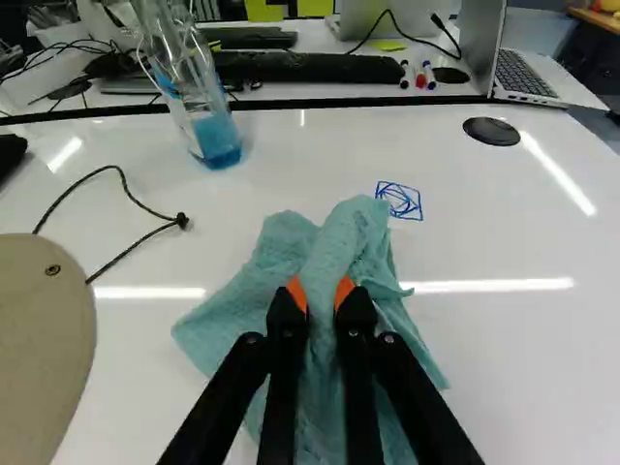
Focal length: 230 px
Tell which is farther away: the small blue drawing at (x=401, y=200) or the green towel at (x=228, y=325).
The more distant is the small blue drawing.
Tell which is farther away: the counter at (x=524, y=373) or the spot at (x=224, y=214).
The more distant is the spot at (x=224, y=214).
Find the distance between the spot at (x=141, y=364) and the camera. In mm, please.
About 179 millimeters from the camera.
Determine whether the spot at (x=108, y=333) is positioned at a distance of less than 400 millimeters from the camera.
Yes.
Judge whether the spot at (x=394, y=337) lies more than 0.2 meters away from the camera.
No.
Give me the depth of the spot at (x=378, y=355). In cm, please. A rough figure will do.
Roughly 12 centimeters.
